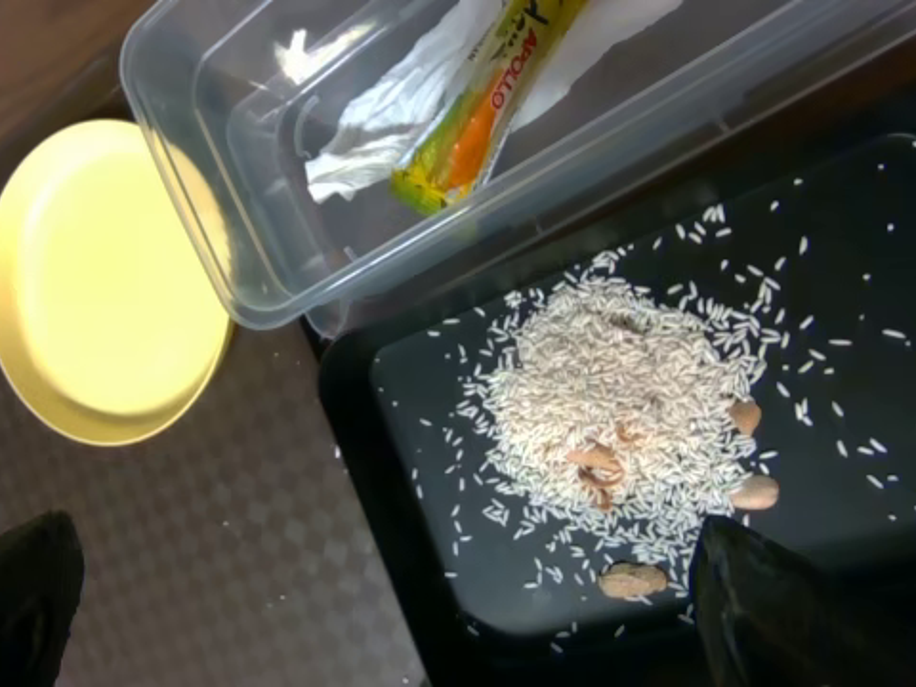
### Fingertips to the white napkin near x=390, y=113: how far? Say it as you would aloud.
twenty-three centimetres

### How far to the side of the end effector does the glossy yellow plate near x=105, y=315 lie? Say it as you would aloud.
seventeen centimetres left

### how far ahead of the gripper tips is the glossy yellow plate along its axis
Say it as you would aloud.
twenty-seven centimetres

